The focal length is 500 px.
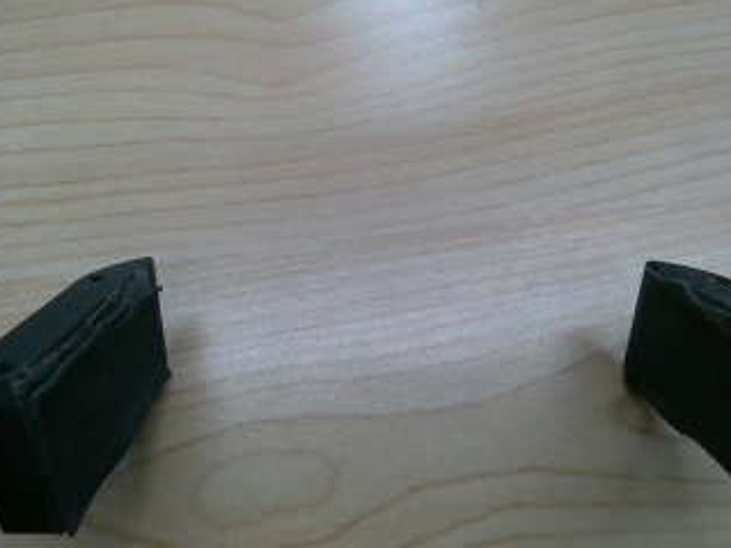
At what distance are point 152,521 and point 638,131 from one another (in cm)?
13.8

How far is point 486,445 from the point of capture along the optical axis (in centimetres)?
9.4

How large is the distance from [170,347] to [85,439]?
36mm

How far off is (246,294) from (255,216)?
0.019 m

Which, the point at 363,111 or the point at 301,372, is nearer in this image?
the point at 301,372

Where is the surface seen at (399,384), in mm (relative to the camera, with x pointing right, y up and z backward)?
(7, -22, -98)

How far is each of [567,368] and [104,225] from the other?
0.104 m

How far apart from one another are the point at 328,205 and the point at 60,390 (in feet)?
0.227

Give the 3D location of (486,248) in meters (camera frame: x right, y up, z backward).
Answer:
(0.027, 0.006, -0.111)

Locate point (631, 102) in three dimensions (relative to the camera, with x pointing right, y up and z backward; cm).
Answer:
(6.8, 4.4, -12.9)

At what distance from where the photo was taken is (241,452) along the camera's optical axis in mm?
92

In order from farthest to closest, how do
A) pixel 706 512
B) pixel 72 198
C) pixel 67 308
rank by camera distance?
1. pixel 72 198
2. pixel 706 512
3. pixel 67 308

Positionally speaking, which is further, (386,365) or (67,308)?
(386,365)

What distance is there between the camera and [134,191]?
0.115 m

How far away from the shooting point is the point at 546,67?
0.438 feet

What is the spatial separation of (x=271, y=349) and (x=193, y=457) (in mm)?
25

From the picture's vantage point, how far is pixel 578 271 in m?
0.109

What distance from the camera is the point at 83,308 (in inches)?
2.68

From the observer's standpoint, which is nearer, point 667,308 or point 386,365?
point 667,308

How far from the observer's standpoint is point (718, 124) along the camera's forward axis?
127 mm

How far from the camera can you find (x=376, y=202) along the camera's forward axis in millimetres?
115

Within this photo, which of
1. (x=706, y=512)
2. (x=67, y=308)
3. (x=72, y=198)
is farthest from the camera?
(x=72, y=198)

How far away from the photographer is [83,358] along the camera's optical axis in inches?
2.50
